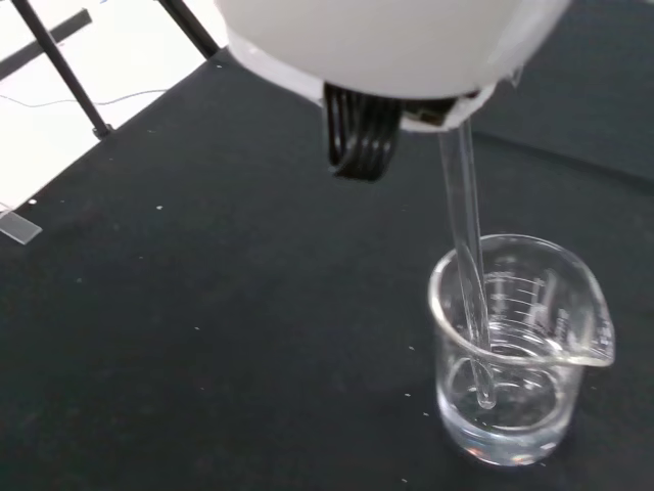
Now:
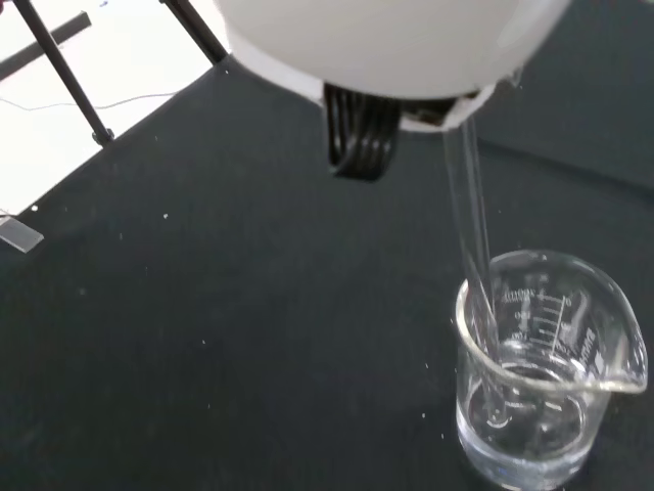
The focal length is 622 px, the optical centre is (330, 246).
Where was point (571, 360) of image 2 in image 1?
[546, 339]
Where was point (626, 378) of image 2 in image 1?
[594, 353]
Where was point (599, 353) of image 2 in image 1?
[571, 331]
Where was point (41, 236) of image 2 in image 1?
[39, 229]
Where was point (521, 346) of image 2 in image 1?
[499, 327]
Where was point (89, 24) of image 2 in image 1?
[89, 20]
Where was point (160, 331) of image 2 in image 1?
[154, 319]
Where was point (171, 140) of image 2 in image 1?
[164, 134]
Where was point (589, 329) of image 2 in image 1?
[561, 309]
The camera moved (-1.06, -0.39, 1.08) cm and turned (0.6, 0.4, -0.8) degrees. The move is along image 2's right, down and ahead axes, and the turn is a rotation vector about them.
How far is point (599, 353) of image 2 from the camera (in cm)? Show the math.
Match in image 1: (571, 331)
Lens distortion: small
Corrected for the turn = (571, 331) rotated by (-0.6, -0.4, 0.8) degrees = (565, 341)
Parallax in x = 565 − 599 = -34 px
Pixels from centre = 565 − 330 = 235 px
Depth = (focal length × move right − pixels from centre × move ahead) / parallax = (622 × (-1.06) − 235 × 1.08) / (-34) = (-659.32 − 253.8) / (-34) = -913.12 / (-34) = 26.9 cm
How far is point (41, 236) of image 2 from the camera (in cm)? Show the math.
Match in image 1: (39, 229)
Lens distortion: small
Corrected for the turn = (39, 229) rotated by (-0.6, -0.4, 0.8) degrees = (34, 231)
Parallax in x = 34 − 41 = -7 px, too small to triangulate
Estimated depth ≈ 46.1 cm
